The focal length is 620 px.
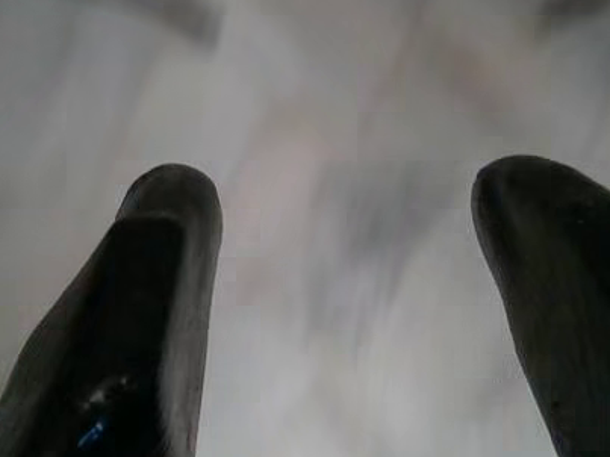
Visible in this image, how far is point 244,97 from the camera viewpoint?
2.513ft

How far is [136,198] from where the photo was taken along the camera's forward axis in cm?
8.0

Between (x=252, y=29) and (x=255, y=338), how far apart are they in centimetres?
39.5

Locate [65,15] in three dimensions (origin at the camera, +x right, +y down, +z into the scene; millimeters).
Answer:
(-315, -280, 763)

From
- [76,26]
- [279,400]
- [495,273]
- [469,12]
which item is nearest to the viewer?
[495,273]

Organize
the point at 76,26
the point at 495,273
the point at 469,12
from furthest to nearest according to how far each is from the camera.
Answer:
the point at 469,12 > the point at 76,26 > the point at 495,273

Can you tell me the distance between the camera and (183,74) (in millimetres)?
758

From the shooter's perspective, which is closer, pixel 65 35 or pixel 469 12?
pixel 65 35

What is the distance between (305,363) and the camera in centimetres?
69.1

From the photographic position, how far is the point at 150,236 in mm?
70

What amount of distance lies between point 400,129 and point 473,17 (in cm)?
20.5

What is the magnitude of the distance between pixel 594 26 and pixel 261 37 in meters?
0.485

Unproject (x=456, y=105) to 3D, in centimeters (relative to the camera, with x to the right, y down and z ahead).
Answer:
(20.4, -16.7, 82.4)

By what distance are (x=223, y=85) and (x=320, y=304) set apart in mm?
300

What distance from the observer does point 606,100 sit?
86.8 cm

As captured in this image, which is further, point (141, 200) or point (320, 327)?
point (320, 327)

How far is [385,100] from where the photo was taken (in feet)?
2.642

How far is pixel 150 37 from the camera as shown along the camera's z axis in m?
0.759

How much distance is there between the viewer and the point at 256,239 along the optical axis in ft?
2.348

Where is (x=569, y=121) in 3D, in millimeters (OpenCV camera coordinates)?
(363, -148, 852)

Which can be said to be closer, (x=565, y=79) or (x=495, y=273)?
(x=495, y=273)

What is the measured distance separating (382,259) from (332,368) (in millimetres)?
139

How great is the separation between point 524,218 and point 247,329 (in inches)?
24.24
